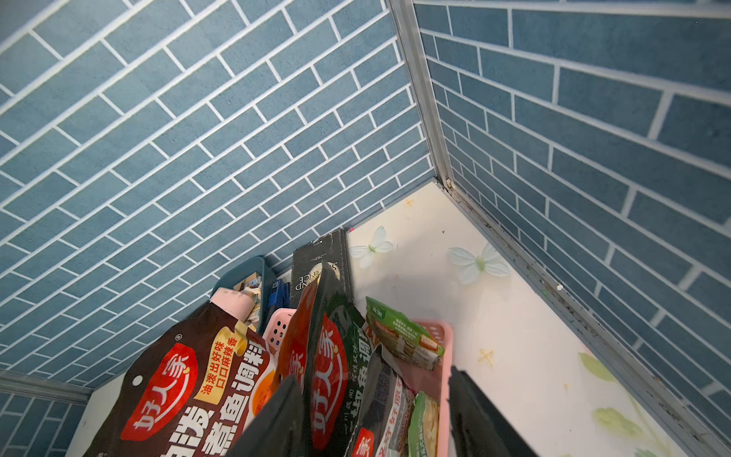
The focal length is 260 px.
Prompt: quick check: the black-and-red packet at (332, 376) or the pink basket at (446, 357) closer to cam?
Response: the black-and-red packet

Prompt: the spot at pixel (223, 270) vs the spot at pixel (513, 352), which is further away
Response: the spot at pixel (223, 270)

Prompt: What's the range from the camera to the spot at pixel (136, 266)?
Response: 61.4 centimetres

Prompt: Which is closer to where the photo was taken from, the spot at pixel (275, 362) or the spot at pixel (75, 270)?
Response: the spot at pixel (275, 362)

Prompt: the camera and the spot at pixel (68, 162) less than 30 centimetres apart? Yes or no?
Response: no

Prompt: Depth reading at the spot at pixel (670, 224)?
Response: 21.9 centimetres

